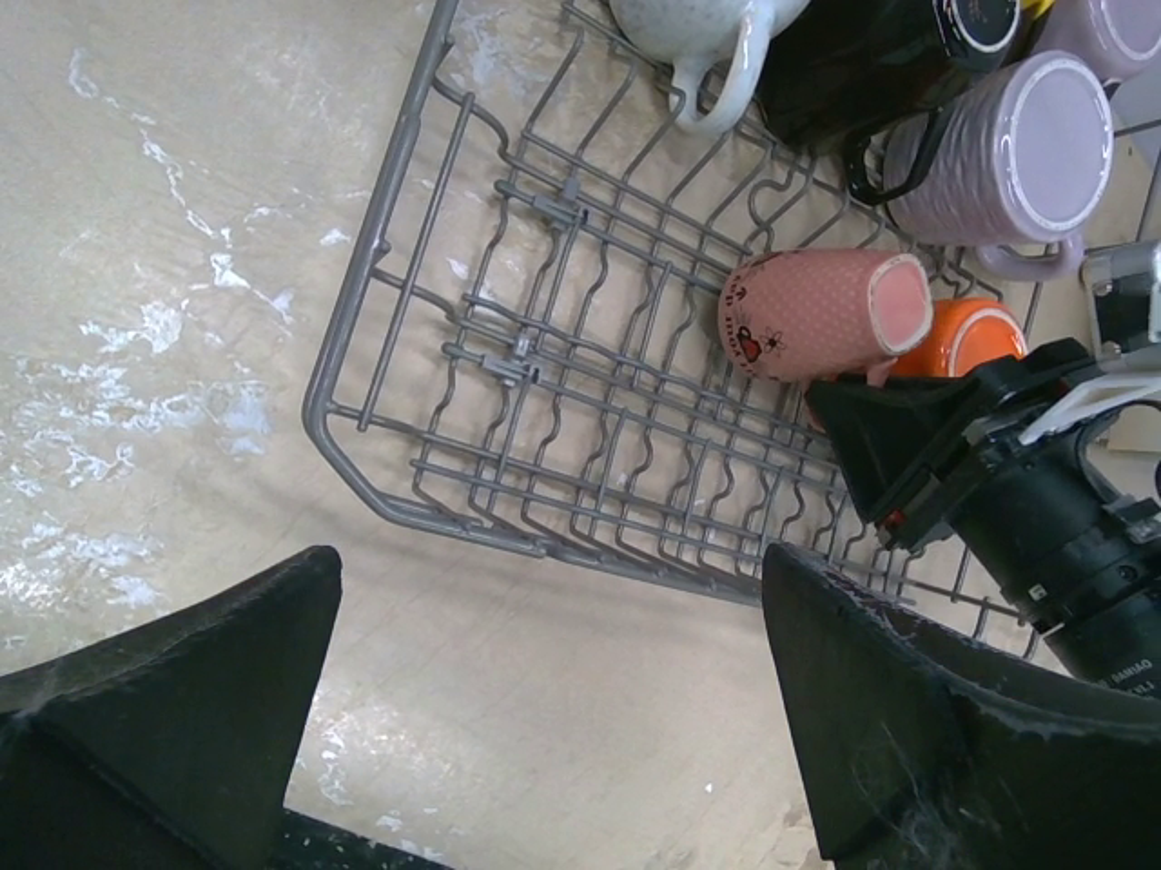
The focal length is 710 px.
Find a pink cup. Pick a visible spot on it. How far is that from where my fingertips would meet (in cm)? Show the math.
Where the fingertips would meet: at (550, 560), depth ≈ 14.8 cm
Pink cup: at (804, 316), depth ≈ 33.8 cm
Forward = object depth − fingertip depth = 33.8 − 14.8 = 19.0 cm
Right of the fingertips ≈ 11.1 cm
Down from the fingertips ≈ -8.5 cm
Straight-line distance = √(forward² + right² + down²) = √(19.0² + 11.1² + (-8.5)²) = 23.6 cm
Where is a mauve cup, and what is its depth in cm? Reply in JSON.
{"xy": [1022, 171], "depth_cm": 37.6}
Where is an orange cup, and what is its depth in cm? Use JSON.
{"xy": [973, 334], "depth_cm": 36.9}
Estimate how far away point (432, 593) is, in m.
0.356
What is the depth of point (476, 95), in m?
0.342
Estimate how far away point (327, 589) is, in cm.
14.1
